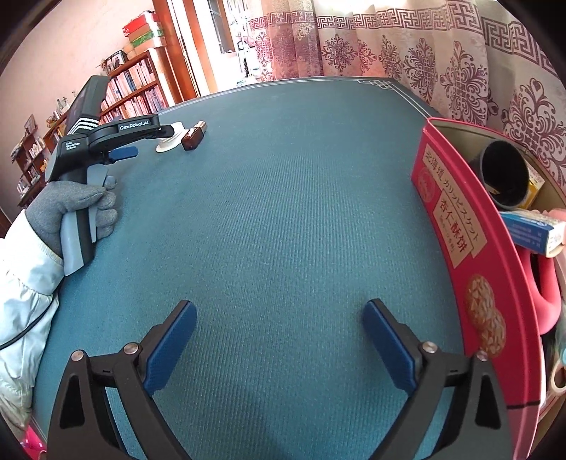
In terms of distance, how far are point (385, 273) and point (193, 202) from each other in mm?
174

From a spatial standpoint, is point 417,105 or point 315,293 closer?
point 315,293

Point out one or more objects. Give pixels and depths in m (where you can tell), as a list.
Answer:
- blue-and-white box [531,233]
- lid [169,142]: 0.283 m
- dark cylinder [502,177]
- pale sleeve [24,290]

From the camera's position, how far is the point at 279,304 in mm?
123

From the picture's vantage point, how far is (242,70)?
9.949 ft

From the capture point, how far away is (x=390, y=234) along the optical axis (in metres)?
0.138

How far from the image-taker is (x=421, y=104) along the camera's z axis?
272mm

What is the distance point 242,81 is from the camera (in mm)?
2736

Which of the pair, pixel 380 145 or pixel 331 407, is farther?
pixel 380 145

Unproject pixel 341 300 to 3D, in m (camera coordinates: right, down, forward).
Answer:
(0.036, 0.034, 0.119)

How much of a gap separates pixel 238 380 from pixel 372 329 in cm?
7.7

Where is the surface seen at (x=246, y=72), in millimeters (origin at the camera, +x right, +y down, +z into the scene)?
(-599, -3073, 3013)

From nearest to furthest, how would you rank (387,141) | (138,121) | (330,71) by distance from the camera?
(138,121), (387,141), (330,71)

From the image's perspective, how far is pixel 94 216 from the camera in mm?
174

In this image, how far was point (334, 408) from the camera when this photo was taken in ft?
0.274

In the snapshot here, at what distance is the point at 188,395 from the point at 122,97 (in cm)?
192.8

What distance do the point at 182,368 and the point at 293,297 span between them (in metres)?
0.083

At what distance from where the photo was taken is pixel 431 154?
4.80 inches
